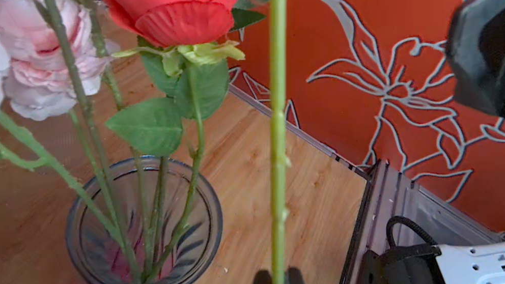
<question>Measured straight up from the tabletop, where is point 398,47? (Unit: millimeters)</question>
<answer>Point 398,47 is 216mm above the tabletop.</answer>
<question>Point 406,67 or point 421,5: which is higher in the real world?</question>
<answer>The one that's higher is point 421,5.</answer>
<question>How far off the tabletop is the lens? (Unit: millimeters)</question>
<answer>The lens's height over the tabletop is 445mm.</answer>
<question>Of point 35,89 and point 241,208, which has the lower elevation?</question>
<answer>The one that's lower is point 241,208.</answer>
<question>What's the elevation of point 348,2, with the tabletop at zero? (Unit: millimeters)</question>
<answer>Relative to the tabletop, the height of point 348,2 is 241mm.</answer>
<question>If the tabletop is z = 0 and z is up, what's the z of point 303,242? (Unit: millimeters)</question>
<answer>Measured up from the tabletop, point 303,242 is at 0mm.</answer>
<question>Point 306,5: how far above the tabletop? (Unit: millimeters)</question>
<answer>Point 306,5 is 197mm above the tabletop.</answer>
